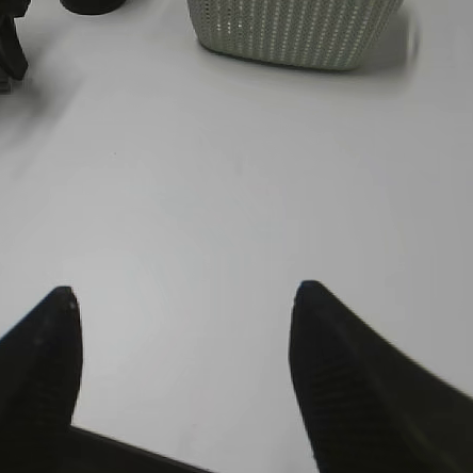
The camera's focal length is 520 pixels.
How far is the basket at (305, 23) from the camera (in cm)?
47.7
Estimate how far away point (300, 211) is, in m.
0.415
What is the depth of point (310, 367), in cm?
10.7
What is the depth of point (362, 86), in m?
0.502
